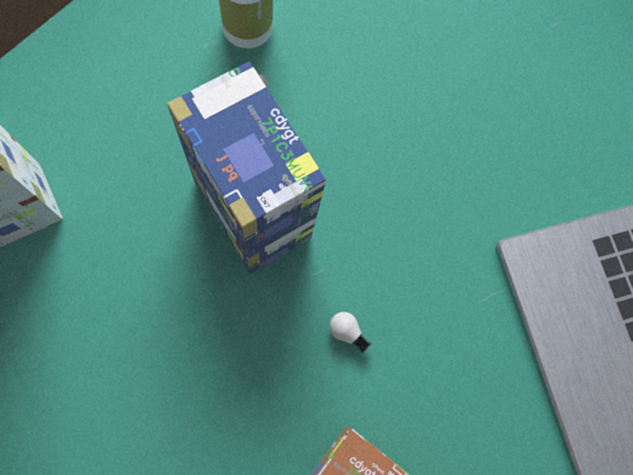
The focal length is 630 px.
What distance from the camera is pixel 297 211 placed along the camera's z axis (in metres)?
0.436

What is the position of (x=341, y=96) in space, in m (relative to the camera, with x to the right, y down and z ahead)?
(0.023, -0.131, 0.590)

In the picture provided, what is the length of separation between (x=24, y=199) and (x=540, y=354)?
42.9 cm

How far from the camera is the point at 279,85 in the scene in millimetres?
588

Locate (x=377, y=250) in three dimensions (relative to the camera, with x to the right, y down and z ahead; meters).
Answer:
(0.054, 0.011, 0.556)

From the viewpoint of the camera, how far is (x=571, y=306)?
0.544 m

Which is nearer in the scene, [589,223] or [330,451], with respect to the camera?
[330,451]

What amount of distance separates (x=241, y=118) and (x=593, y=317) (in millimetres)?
347

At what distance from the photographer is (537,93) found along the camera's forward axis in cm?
60.5

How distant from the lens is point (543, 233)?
1.831 feet

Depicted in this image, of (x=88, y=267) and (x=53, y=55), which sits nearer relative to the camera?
(x=88, y=267)

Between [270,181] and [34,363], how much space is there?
266 mm

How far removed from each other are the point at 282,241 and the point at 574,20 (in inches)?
14.94

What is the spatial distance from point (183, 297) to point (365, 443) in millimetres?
190

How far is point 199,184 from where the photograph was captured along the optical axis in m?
0.520

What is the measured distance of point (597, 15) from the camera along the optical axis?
63.1 cm

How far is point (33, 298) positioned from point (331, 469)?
27.9 cm

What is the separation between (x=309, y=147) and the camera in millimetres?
575

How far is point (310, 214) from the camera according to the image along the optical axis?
46.6 centimetres

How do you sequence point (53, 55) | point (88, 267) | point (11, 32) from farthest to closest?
1. point (11, 32)
2. point (53, 55)
3. point (88, 267)

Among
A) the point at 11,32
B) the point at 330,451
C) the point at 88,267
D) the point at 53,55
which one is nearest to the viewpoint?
the point at 330,451

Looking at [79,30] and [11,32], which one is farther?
[11,32]

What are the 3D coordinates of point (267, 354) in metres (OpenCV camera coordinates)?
(-0.040, 0.097, 0.527)
